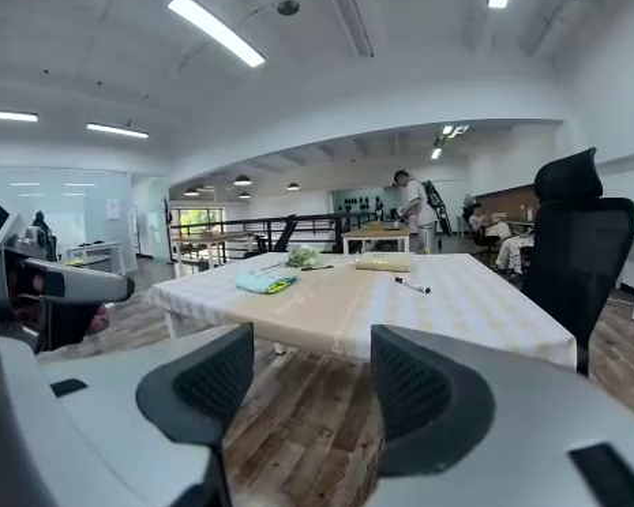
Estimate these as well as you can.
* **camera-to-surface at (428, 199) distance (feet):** 9
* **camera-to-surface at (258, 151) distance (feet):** 12
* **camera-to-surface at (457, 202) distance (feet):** 16
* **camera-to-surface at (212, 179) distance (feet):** 17
